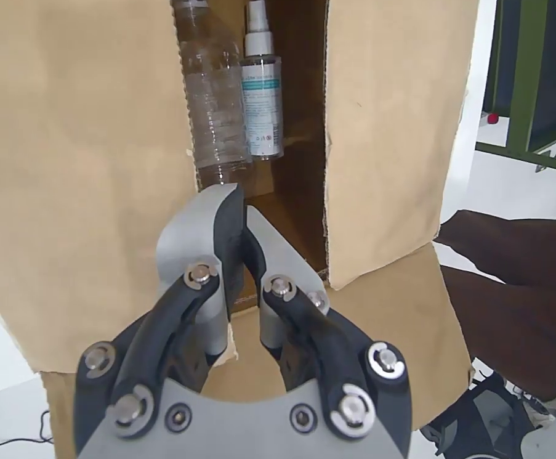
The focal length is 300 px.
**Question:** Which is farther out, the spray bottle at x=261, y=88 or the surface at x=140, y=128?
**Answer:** spray bottle at x=261, y=88

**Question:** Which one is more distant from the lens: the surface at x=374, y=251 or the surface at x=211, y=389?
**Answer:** surface at x=374, y=251

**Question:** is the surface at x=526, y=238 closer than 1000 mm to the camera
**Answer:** Yes

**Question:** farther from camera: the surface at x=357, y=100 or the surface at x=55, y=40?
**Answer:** surface at x=357, y=100

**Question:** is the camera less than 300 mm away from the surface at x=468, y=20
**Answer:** Yes

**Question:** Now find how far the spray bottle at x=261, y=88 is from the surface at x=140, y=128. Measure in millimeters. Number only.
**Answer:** 166

